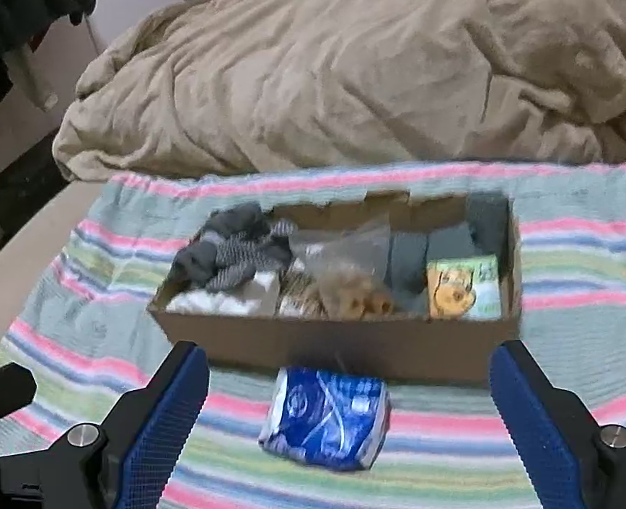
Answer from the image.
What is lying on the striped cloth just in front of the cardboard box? A blue and white plastic packet
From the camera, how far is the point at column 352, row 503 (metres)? Looks like 0.228 m.
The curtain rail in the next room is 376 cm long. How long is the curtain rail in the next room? The curtain rail is 376 cm long.
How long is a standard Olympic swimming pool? A standard Olympic swimming pool is 50 metres long.
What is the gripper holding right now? The gripper isn't holding anything; its jaws are open.
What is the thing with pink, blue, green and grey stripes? It is a striped blanket or cloth spread out under the box.
